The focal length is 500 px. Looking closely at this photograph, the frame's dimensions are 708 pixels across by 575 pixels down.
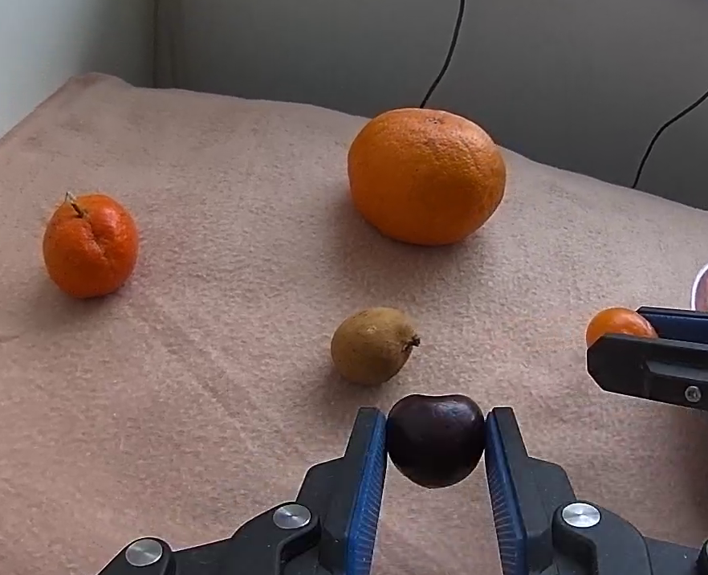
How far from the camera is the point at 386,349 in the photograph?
0.16m

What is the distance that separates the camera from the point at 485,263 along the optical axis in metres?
0.23

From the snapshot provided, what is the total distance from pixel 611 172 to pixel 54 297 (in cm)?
48.8

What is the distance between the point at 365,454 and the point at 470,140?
0.498 ft

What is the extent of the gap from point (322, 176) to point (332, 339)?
0.358 ft

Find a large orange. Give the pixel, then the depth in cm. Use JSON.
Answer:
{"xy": [426, 176], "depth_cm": 19.8}

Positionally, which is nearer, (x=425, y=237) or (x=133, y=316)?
(x=133, y=316)

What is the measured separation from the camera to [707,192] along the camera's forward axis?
1.478 feet

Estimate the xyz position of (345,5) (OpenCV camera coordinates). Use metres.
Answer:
(-0.015, -0.235, 0.367)

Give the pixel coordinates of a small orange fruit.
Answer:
(616, 324)

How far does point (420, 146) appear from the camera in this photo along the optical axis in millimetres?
200

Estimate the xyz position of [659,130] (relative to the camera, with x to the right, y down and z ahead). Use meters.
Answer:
(0.288, -0.155, 0.392)

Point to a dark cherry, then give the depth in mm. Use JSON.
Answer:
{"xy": [436, 441], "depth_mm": 110}

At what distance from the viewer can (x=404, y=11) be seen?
1.193 ft

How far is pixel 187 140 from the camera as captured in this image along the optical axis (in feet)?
0.84

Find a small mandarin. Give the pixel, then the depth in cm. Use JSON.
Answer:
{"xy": [89, 246], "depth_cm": 16.5}

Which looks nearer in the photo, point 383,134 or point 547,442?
point 547,442

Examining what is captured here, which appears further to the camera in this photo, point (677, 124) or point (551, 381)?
point (677, 124)

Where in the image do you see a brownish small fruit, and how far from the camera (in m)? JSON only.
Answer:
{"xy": [372, 346], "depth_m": 0.162}

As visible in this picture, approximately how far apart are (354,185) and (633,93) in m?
0.34

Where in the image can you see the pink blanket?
(5, 445)

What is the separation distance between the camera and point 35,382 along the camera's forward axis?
149mm

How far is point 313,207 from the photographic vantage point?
0.767 ft
